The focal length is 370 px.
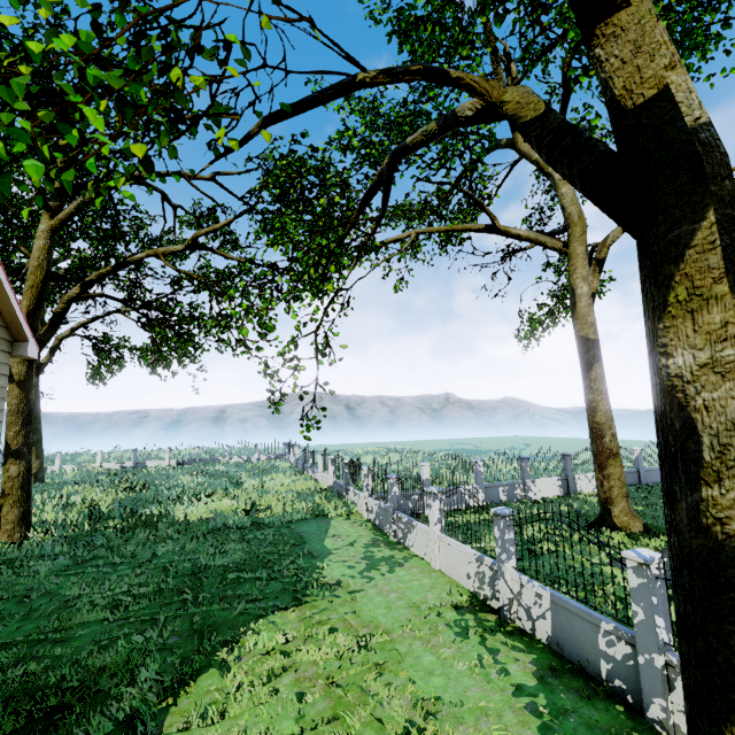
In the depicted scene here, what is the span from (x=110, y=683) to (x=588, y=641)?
8.45 meters

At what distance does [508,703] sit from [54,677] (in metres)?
7.94

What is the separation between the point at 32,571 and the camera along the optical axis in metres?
11.7

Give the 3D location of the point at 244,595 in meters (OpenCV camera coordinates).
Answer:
(-3.25, 6.00, 9.67)

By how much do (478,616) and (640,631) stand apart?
3659 millimetres

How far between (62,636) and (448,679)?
818 centimetres

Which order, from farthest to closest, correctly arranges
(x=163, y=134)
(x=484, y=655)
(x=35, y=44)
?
(x=484, y=655)
(x=163, y=134)
(x=35, y=44)

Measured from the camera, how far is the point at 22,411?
1436 centimetres

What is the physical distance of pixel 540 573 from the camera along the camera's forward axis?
10.9m

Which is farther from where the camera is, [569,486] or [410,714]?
[569,486]

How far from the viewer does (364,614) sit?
8.54 meters

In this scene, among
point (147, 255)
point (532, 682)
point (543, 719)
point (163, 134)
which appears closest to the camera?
point (163, 134)

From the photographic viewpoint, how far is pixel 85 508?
1933 cm

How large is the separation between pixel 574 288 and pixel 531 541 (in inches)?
418

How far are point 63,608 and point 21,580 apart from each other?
3.22 m

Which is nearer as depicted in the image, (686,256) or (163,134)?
(686,256)

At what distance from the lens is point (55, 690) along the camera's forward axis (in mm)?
6316

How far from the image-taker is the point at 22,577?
11266 millimetres

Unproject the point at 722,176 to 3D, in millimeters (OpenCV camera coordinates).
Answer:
(2337, -1257, 2416)

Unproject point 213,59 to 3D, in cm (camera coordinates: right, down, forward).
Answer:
(-179, -358, 426)

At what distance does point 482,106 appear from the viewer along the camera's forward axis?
14.2 feet

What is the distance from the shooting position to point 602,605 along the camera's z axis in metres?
9.08

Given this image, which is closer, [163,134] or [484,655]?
[163,134]
